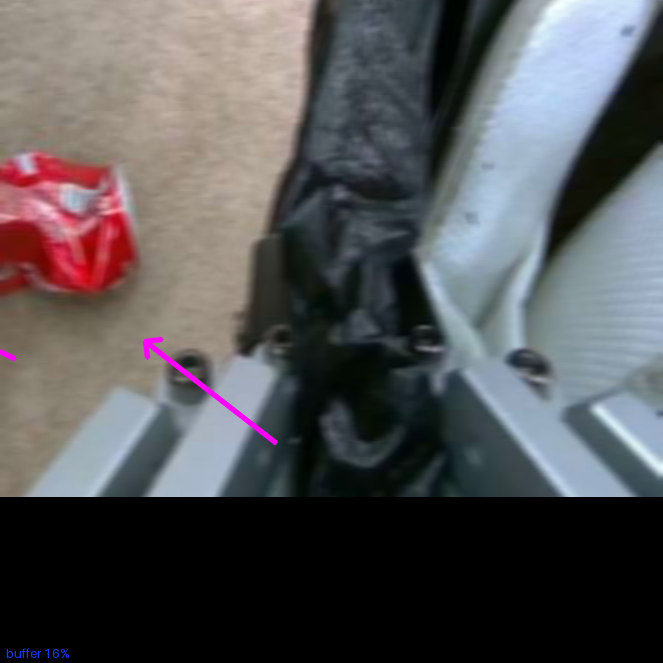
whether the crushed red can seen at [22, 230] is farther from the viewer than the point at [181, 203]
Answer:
No.
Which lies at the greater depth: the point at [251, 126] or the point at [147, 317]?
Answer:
The point at [251, 126].
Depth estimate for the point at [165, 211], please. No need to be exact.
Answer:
349 millimetres.
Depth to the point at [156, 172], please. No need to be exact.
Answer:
356 millimetres.
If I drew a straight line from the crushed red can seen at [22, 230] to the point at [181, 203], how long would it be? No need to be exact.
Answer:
112 millimetres.
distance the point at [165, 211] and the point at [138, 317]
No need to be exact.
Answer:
63 millimetres.
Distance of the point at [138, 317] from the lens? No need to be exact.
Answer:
323 millimetres.
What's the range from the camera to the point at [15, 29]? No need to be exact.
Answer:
355 millimetres.
